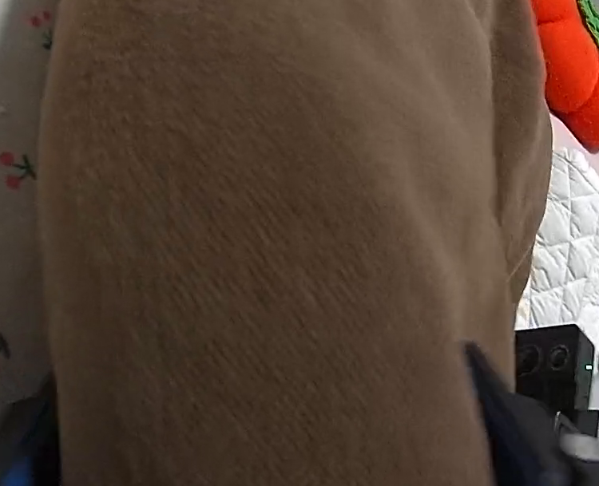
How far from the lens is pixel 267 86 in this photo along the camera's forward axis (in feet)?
0.234

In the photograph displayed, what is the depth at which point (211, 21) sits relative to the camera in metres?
0.072

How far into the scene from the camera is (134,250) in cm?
6.9

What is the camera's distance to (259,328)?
0.226 ft

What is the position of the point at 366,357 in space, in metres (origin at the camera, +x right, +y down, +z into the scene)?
(0.010, 0.017, 0.072)

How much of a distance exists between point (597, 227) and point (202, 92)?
0.656 metres

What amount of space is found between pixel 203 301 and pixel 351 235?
0.078 ft

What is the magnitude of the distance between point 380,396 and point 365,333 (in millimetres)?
10

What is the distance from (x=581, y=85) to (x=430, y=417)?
0.732 meters

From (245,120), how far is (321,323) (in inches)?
1.25

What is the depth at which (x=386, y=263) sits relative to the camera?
0.074m

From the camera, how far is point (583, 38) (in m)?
0.632

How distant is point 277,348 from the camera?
69 millimetres

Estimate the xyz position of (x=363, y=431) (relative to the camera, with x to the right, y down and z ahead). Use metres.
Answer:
(0.010, 0.029, 0.070)

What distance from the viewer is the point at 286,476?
0.219 ft

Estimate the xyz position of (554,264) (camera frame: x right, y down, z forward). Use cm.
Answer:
(30.5, 2.7, 53.2)

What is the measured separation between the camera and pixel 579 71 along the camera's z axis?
621mm

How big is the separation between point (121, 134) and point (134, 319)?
0.028m
